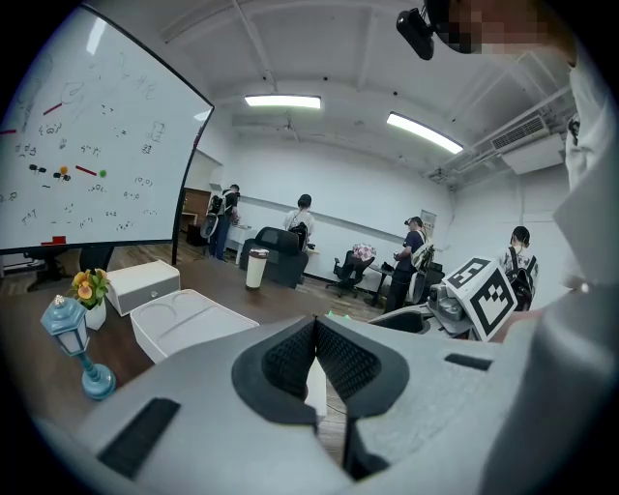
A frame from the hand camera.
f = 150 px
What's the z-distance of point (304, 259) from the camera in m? 1.1
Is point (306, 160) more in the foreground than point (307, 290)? no
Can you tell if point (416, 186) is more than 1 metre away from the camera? yes
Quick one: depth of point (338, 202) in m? 3.0
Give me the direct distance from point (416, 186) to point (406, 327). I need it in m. 3.7
